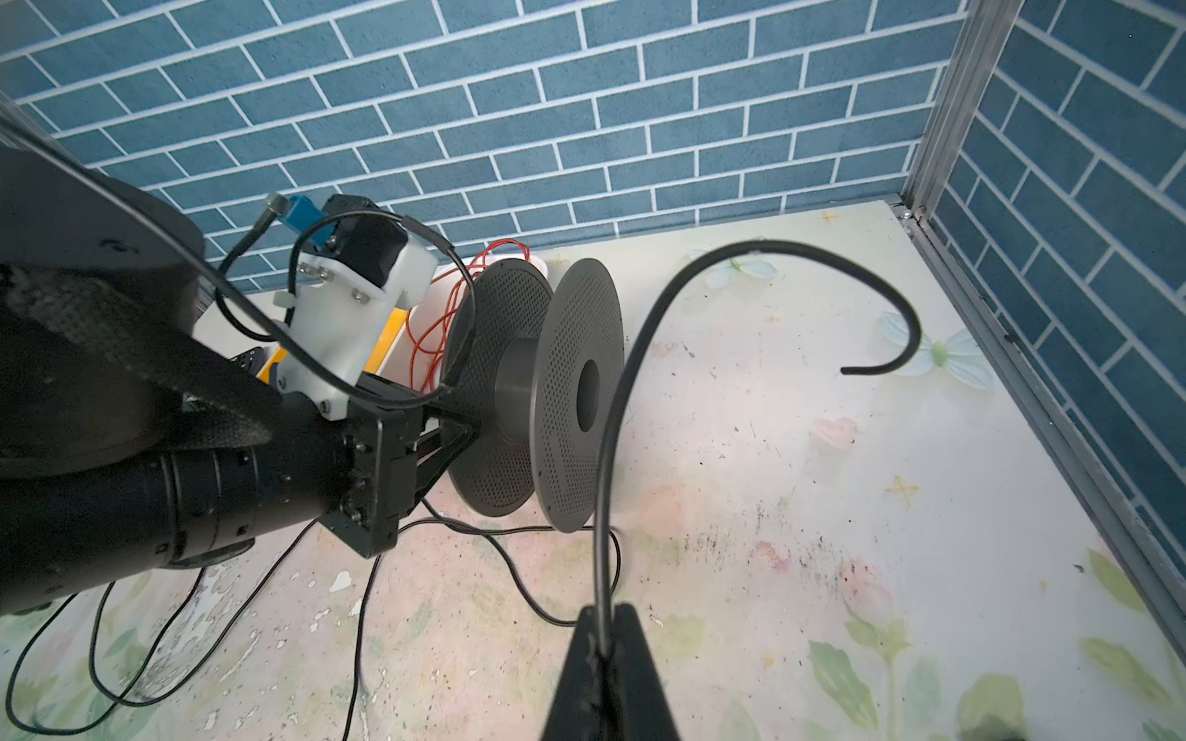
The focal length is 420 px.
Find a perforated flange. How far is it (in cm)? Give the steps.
Pixel: (578, 351)
Opposite edges: (548, 520), (597, 261)
Span in pixels = sqrt((597 - 548)^2 + (520 - 261)^2) = 264 px
Physical span ≈ 15.9 cm
Depth = focal length * physical span / span in pixels = 420 * 15.9 / 264 = 25.3 cm
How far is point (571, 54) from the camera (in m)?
0.490
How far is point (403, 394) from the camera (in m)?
0.212
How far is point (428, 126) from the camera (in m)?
0.558
